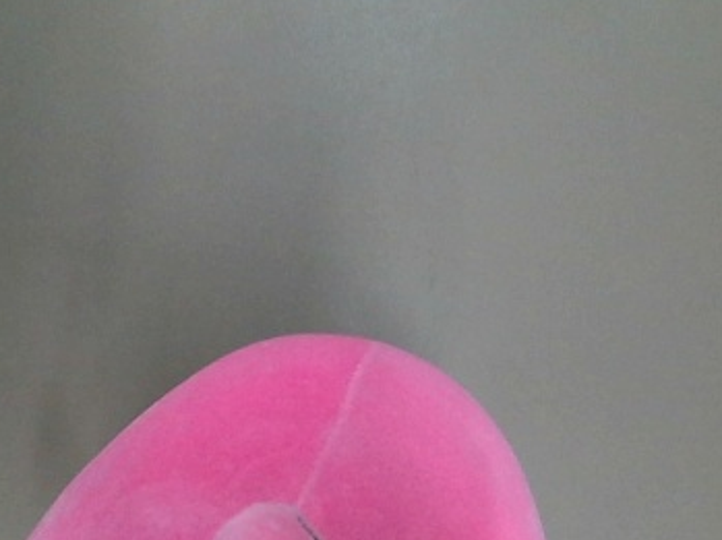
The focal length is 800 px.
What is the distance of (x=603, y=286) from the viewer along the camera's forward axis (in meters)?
0.38

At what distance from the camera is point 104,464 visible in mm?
205

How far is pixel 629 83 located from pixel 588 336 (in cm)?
13.0

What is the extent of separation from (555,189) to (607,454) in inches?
4.97

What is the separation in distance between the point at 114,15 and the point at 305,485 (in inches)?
11.40

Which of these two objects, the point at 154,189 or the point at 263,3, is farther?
the point at 263,3

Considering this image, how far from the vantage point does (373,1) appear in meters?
0.41

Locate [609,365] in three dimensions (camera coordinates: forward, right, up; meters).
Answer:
(0.369, 0.114, -0.044)

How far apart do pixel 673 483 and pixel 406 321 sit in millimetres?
141

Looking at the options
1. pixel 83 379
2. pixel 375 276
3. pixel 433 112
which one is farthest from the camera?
pixel 433 112

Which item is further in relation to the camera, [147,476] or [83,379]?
[83,379]

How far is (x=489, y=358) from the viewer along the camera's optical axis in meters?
0.36

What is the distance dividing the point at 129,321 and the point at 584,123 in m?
0.24

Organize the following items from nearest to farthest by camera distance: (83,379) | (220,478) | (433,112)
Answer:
(220,478)
(83,379)
(433,112)

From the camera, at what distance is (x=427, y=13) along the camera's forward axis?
40.8cm

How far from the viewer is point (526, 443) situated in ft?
1.17

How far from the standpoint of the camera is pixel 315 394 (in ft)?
0.69

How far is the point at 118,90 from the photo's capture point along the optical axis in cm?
38.3

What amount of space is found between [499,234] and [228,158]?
0.432 ft

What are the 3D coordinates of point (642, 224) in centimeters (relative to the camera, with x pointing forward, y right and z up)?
(38.9, 13.4, 2.1)

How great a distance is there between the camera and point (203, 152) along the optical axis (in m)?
0.38

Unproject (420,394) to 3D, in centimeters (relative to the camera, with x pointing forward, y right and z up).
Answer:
(22.3, 1.7, -3.5)

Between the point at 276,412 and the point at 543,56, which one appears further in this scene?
the point at 543,56
